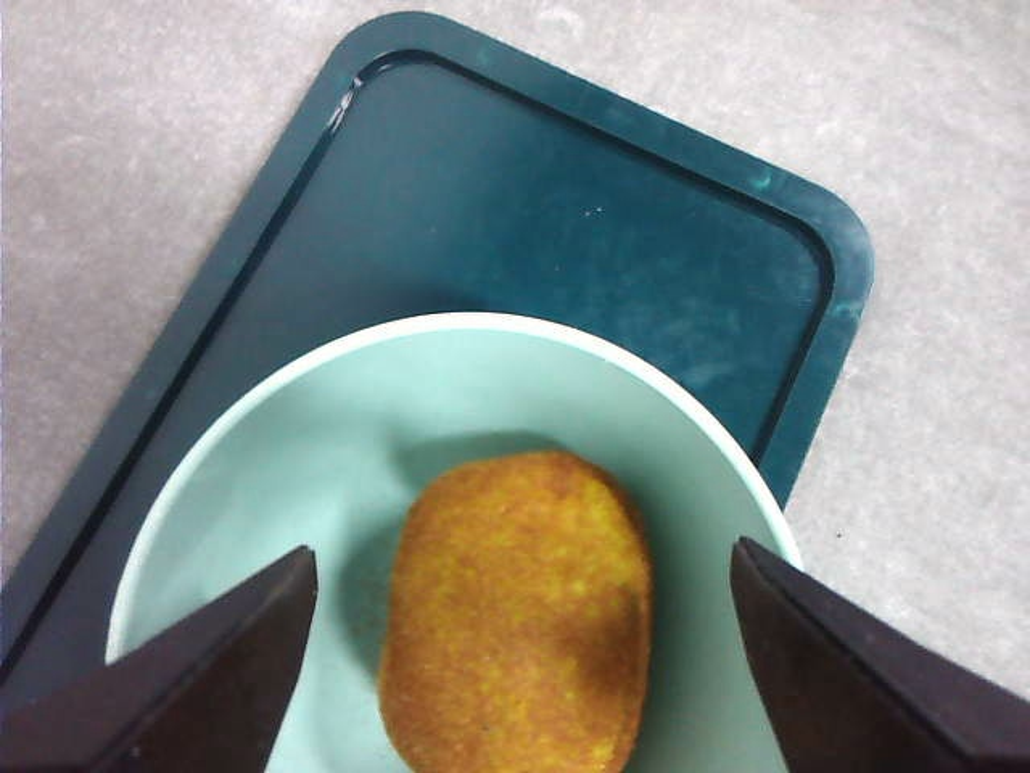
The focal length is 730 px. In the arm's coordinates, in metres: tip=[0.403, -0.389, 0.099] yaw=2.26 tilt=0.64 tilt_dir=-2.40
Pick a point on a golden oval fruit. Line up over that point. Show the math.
Golden oval fruit: at (519, 614)
Where the gripper would land: (537, 568)
Offset right in the image ≈ -0.003 m
Offset up in the image ≈ -0.009 m
Image right, in the arm's axes = (cos(yaw), sin(yaw)) = (cos(2.26), sin(2.26)) = (-0.636, 0.772)
Image up, in the arm's axes = (-sin(yaw), cos(yaw)) = (-0.772, -0.636)
Move = offset right * image right + offset up * image up = -0.003 * (-0.636, 0.772) + (-0.009) * (-0.772, -0.636) = (0.009, 0.003) m
New position = tip + move = (0.403, -0.389) + (0.009, 0.003) = (0.412, -0.386) m
Length of the move = sqrt(0.009^2 + 0.003^2) = 0.009 m
Lined up to begin with (within 0.02 m)? 0.009 < 0.02, so yes
